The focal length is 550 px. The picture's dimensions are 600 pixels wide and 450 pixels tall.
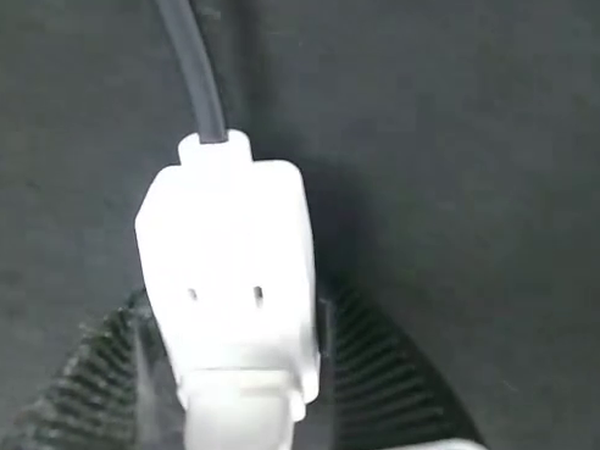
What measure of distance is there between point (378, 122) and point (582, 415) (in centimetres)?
8.7

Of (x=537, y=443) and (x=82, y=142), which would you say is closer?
(x=82, y=142)

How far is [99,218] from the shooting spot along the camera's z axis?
0.367 ft

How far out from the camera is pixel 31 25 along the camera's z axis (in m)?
0.093

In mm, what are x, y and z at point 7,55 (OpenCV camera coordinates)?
(-52, -30, 96)

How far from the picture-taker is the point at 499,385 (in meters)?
0.128

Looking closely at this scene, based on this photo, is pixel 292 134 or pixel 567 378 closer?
pixel 292 134

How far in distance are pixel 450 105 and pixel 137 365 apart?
0.232 feet

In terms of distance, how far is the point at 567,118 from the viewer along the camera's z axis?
3.79 inches

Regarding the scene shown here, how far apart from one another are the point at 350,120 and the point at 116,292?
0.210 ft

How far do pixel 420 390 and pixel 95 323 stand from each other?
7.5cm

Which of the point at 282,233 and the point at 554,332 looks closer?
the point at 282,233

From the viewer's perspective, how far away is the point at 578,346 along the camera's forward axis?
0.121 m

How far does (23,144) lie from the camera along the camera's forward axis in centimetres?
10.4

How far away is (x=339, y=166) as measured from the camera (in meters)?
0.103

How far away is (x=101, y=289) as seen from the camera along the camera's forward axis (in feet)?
0.398

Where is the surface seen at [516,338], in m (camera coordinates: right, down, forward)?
(0.046, 0.024, 0.121)

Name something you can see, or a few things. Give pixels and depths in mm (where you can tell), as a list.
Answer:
- white socket block (225, 254): 93 mm
- black cord (183, 46)
